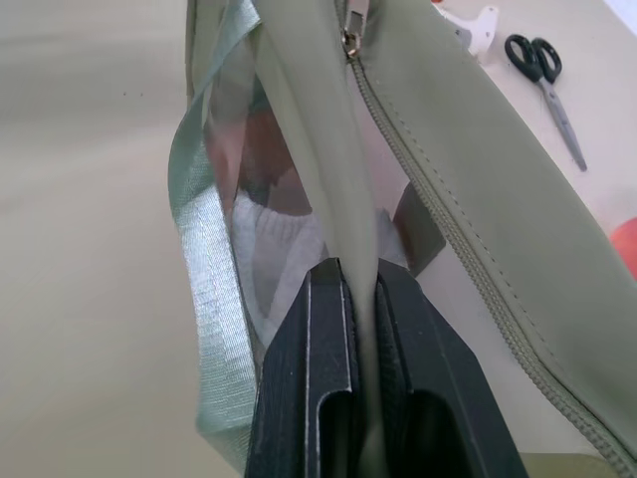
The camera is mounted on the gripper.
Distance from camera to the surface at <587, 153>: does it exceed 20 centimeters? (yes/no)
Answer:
Yes
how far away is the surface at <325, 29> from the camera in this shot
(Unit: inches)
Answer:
3.9 inches
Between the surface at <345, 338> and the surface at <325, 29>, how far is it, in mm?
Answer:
78 millimeters
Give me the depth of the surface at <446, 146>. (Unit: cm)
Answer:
10.0 centimeters
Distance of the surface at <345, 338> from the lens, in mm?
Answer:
64 millimeters
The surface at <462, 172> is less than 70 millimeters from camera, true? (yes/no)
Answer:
No
